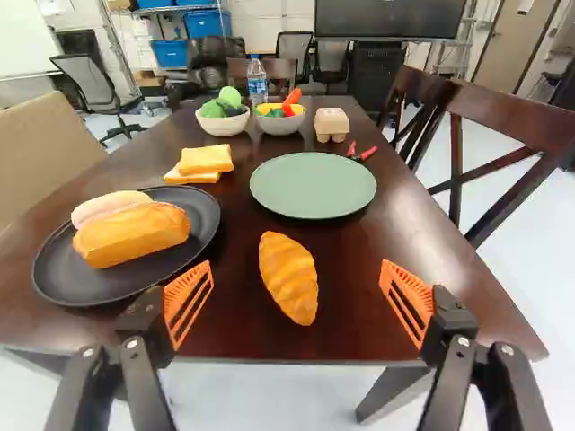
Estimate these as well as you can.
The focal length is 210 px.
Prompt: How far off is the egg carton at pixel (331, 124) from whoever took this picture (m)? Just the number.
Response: 0.604

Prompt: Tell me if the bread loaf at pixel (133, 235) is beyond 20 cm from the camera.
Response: yep

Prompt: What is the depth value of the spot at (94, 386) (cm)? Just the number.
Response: 9.2

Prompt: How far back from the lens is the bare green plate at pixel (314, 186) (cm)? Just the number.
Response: 45.1

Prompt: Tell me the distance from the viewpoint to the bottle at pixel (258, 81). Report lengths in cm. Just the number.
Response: 66.1

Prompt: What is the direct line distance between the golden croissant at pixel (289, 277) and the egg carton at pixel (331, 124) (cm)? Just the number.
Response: 51.3

